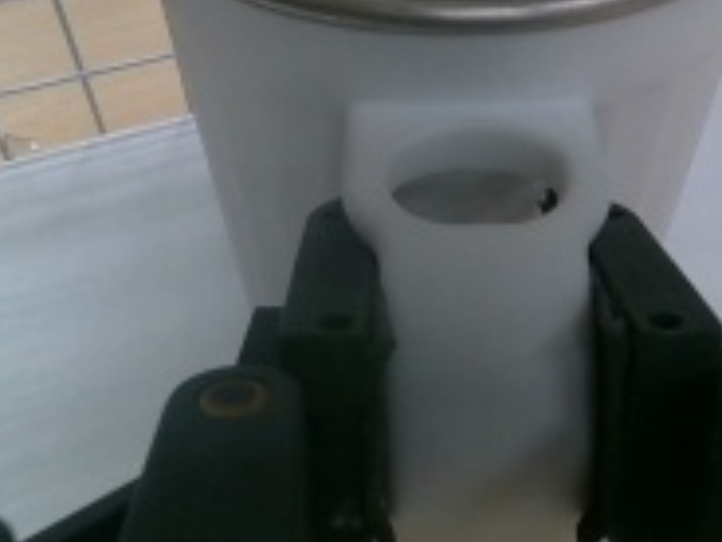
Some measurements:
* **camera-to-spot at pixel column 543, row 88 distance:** 84 millimetres
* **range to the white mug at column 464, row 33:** 79 millimetres
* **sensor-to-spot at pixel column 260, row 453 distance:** 65 millimetres
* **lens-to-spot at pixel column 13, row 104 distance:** 254 millimetres
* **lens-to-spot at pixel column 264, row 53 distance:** 87 millimetres
